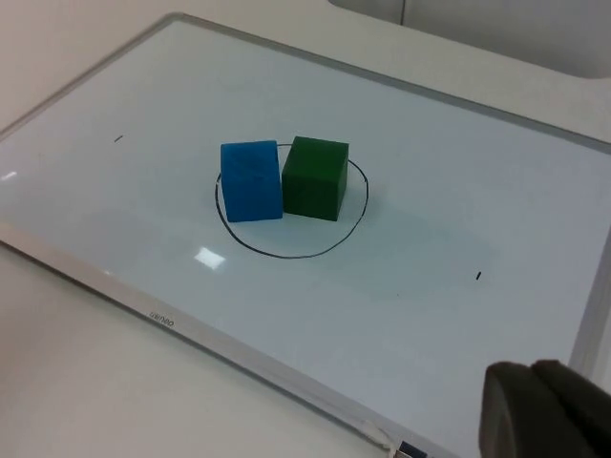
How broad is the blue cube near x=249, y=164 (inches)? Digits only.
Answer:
1.9
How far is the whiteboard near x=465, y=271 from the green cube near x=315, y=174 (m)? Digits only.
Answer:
0.147
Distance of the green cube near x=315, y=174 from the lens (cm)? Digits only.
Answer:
47.9
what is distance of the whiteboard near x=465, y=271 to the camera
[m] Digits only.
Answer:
0.478
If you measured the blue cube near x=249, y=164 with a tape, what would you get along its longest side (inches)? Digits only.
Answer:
2.7
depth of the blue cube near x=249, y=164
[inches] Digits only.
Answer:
19.2
